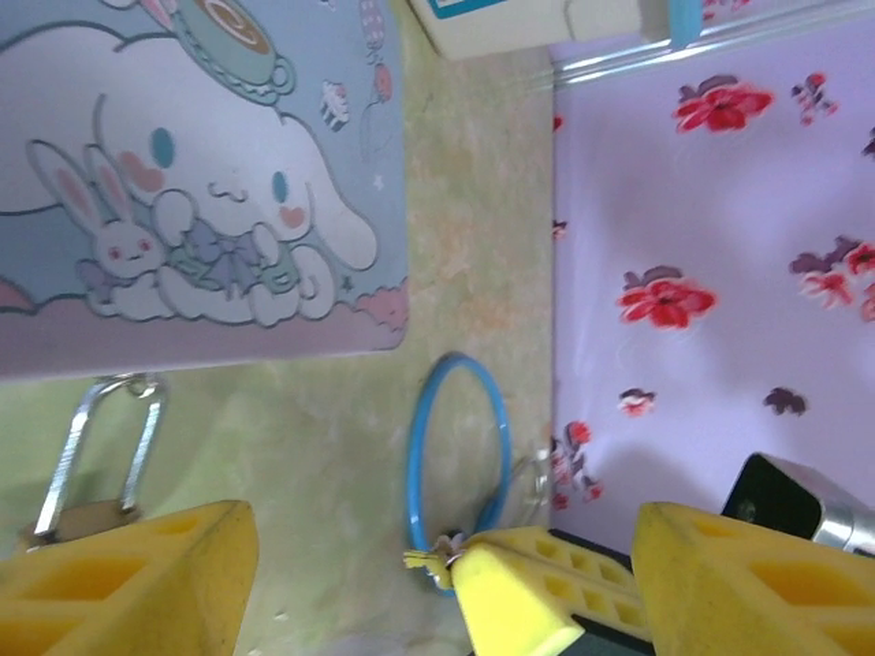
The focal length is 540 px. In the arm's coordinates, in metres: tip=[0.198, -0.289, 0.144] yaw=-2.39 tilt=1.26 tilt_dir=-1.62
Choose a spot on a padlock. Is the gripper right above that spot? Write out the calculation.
Padlock: at (86, 517)
Going straight down, the gripper lands at: (21, 469)
Gap right in the picture ≈ 0.009 m
Gap up in the picture ≈ -0.012 m
Picture right, in the arm's axes = (cos(yaw), sin(yaw)) = (cos(-2.39), sin(-2.39)) = (-0.731, -0.683)
Picture up, in the arm's axes = (-sin(yaw), cos(yaw)) = (0.683, -0.731)
Move = gap right × picture right + gap up × picture up = 0.009 × (-0.731, -0.683) + (-0.012) × (0.683, -0.731) = (-0.015, 0.003) m
Goal = tip + move = (0.198, -0.289) + (-0.015, 0.003) = (0.183, -0.286) m
Distance to move = √((-0.015)² + 0.003²) = 0.015 m
Lined up (within 0.02 m)? 0.015 < 0.02, so yes
